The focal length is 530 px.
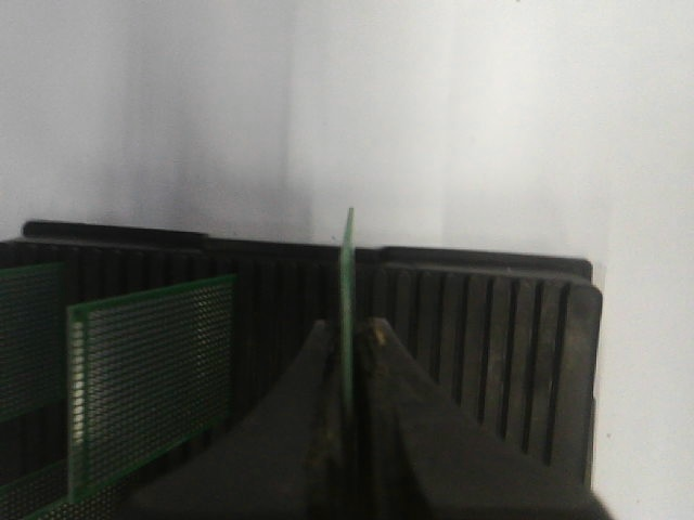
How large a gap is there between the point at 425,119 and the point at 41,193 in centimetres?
19.1

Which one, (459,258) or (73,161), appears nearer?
(459,258)

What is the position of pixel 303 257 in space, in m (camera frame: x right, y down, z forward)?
(-0.020, 0.009, 0.232)

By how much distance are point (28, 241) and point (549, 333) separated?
8.66 inches

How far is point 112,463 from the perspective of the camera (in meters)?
0.171

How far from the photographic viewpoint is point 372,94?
9.79 inches

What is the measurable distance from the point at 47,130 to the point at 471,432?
10.39 inches

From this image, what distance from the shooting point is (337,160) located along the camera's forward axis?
0.250 m

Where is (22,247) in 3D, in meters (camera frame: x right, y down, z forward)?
(-0.138, 0.005, 0.228)

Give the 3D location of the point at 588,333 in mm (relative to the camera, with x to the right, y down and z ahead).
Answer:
(92, 37, 206)

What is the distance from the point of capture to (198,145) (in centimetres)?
25.7

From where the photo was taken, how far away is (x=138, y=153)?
0.852ft

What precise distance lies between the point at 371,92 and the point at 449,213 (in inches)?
2.65

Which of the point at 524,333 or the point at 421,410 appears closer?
the point at 421,410

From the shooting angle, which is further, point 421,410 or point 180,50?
point 180,50

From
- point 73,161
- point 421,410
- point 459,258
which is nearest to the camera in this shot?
point 421,410

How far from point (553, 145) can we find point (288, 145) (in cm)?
12.1

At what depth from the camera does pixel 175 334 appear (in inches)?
7.57

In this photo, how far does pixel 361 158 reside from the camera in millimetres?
249

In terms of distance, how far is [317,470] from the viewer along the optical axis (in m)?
0.067

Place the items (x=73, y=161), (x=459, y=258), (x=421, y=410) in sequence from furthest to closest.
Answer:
1. (x=73, y=161)
2. (x=459, y=258)
3. (x=421, y=410)

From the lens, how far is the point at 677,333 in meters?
0.234

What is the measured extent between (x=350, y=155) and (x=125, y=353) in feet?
0.428
